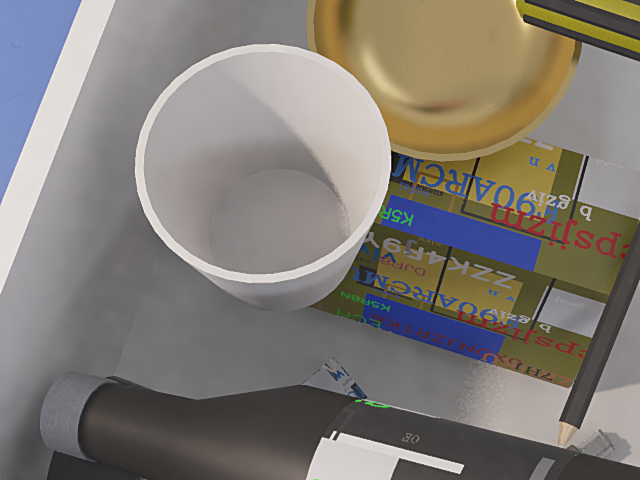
[request] The cup at (265,172) or the point at (485,404): which one is farther away from the camera?
[reply] the point at (485,404)
[request] Give me the range from the camera to the point at (363,365).
[reply] approx. 671 millimetres
[request] Which object has the greater depth, the point at (199,206) or the point at (373,451)?
[reply] the point at (199,206)
[request] Need depth of the point at (557,96) from the camera.
[reply] approx. 579 millimetres
